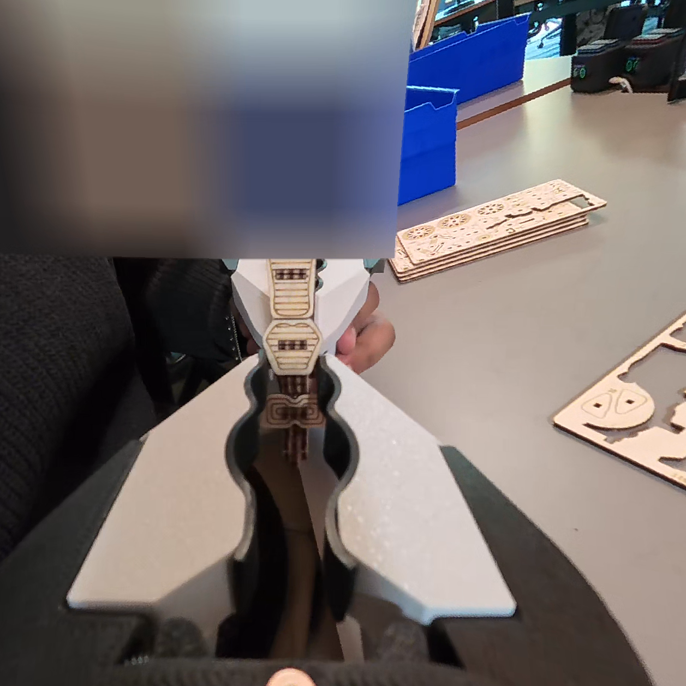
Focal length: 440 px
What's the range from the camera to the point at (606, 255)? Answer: 37.8 centimeters
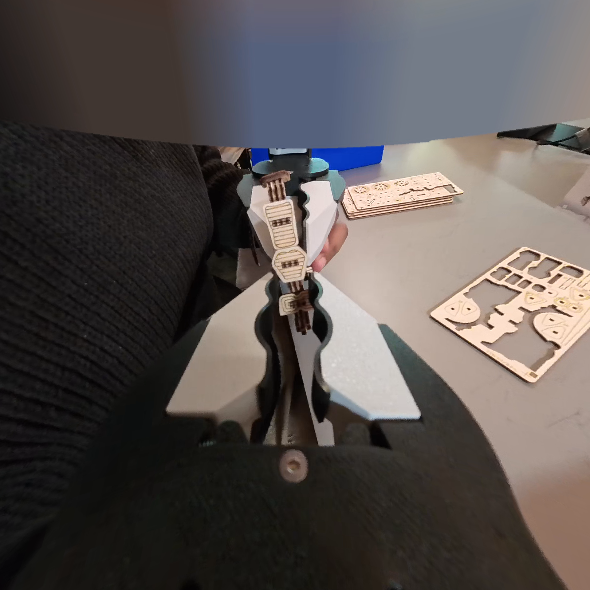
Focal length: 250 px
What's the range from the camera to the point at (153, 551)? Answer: 4.0 centimeters
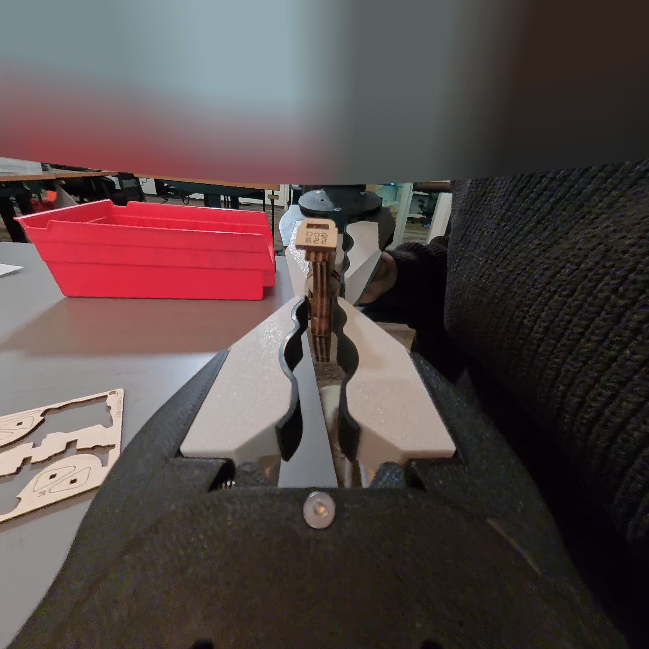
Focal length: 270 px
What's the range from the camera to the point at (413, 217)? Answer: 476.9 centimeters
